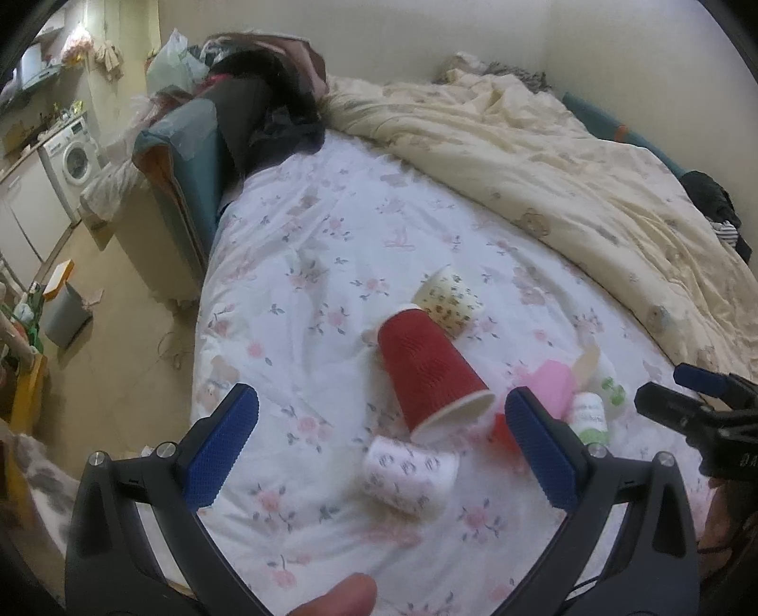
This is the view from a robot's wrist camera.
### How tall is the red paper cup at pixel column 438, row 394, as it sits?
8.2 cm

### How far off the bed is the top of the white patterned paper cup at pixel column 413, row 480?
6.6 cm

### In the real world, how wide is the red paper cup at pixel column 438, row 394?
7.0 cm

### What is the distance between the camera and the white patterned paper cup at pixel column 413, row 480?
19.2 cm

